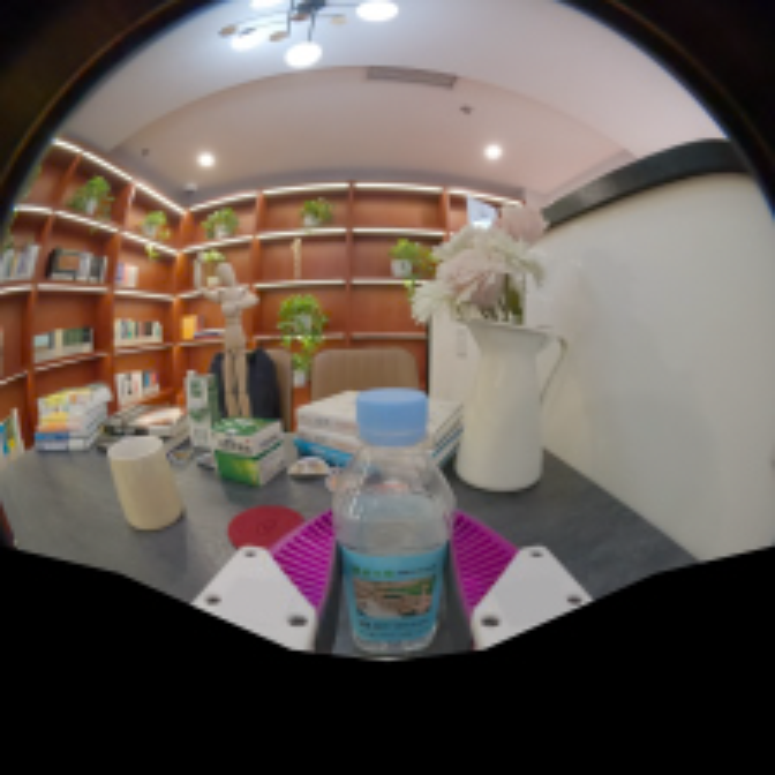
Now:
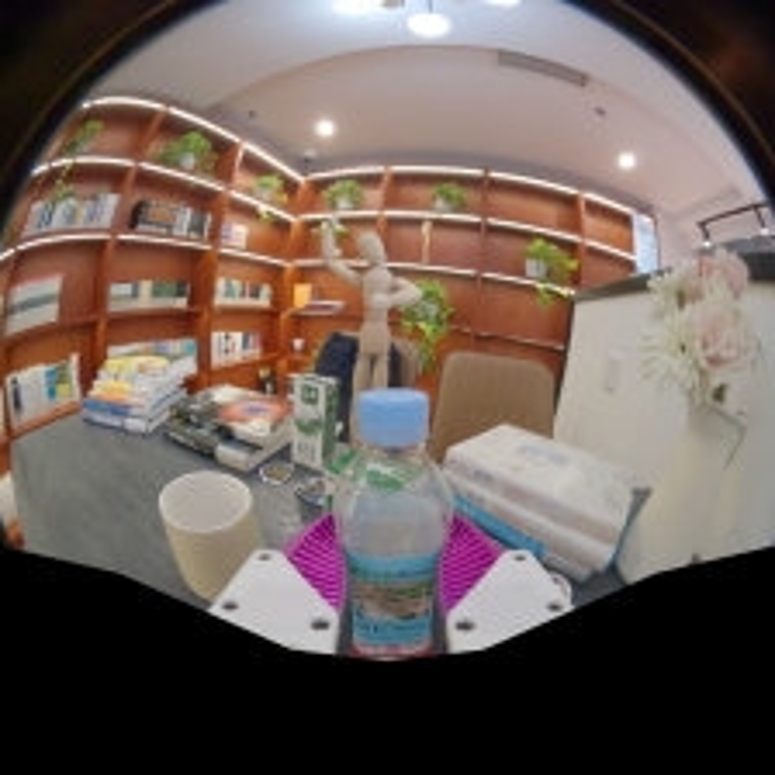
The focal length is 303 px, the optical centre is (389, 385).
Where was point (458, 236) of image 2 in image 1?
[326, 249]
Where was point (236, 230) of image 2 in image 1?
[128, 270]
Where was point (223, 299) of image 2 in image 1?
[121, 340]
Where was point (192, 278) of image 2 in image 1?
[94, 323]
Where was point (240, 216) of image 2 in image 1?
[131, 255]
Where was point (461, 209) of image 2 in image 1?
[329, 222]
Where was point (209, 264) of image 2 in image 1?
[107, 307]
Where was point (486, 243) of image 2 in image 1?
[352, 251]
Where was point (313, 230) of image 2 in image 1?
[193, 261]
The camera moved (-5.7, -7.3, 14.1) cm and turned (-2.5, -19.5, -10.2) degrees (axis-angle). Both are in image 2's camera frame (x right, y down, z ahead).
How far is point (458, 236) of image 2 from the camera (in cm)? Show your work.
Same point in image 1: (326, 249)
Lens distortion: too large to triangulate
Depth ≈ 207.6 cm
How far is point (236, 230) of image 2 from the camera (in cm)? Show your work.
Same point in image 1: (128, 270)
Lens distortion: too large to triangulate
Depth ≈ 180.3 cm
